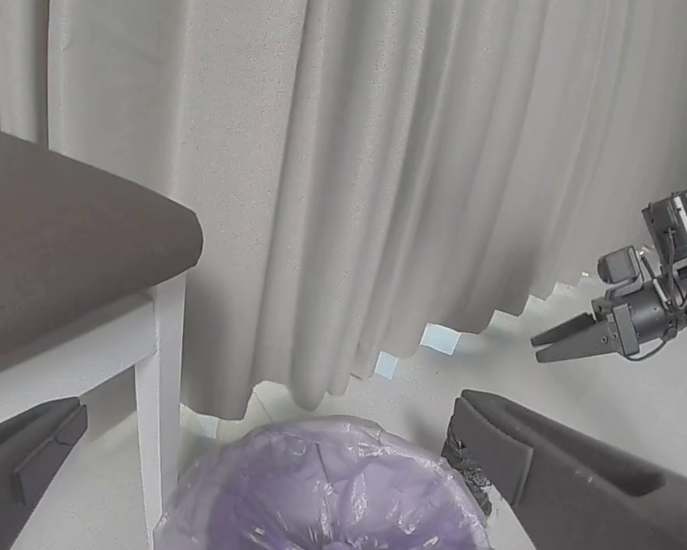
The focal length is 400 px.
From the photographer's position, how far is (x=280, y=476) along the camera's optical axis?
35.3 cm

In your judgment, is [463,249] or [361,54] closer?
[361,54]

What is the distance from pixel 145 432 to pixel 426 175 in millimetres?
493

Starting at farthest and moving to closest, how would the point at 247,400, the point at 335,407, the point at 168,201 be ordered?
1. the point at 335,407
2. the point at 247,400
3. the point at 168,201

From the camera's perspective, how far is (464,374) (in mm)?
903

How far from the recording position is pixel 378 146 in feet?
1.60

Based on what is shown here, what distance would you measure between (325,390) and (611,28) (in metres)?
1.01

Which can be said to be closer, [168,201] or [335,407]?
[168,201]

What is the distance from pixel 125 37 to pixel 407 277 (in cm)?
61.9

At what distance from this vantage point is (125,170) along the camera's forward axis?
36.7 centimetres

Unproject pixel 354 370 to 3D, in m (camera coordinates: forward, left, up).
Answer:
(0.763, -0.022, -0.177)

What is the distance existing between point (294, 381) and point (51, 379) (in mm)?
501

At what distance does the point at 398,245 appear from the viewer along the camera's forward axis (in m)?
0.64

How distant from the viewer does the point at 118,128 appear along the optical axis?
33.4 cm

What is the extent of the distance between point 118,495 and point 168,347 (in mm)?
368

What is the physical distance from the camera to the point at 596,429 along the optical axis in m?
0.81

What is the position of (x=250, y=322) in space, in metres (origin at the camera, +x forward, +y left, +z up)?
(0.521, 0.119, -0.063)

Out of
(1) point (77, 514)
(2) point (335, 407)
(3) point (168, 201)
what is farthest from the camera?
(2) point (335, 407)

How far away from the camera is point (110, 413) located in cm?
51.3

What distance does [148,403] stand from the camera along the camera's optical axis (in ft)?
0.88

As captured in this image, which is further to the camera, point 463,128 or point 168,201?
point 463,128

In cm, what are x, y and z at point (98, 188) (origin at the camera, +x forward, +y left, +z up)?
(21.5, 15.0, 5.1)

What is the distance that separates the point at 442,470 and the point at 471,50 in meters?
0.59
